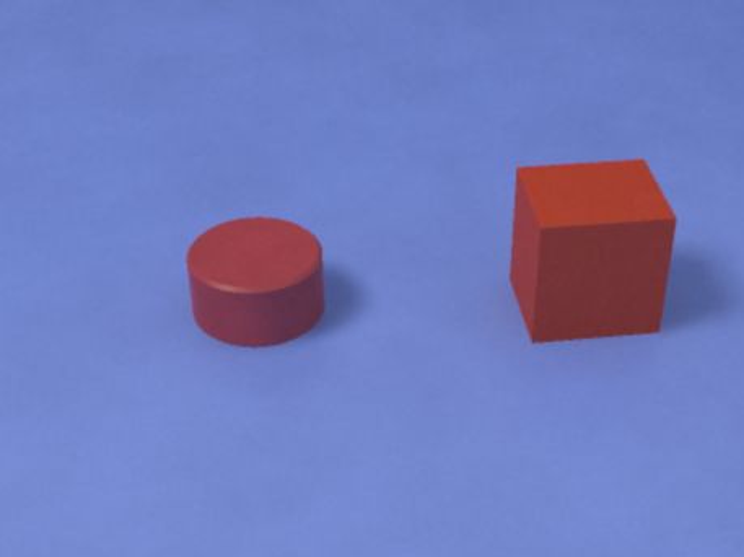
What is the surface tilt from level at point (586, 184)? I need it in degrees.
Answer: About 0 deg
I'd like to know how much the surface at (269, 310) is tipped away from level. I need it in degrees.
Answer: About 90 deg
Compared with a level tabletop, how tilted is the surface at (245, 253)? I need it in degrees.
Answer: About 0 deg
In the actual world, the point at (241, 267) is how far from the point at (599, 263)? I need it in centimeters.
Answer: About 12 cm
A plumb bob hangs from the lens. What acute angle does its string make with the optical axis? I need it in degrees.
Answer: About 55 deg
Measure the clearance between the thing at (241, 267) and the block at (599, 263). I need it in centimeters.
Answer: About 7 cm
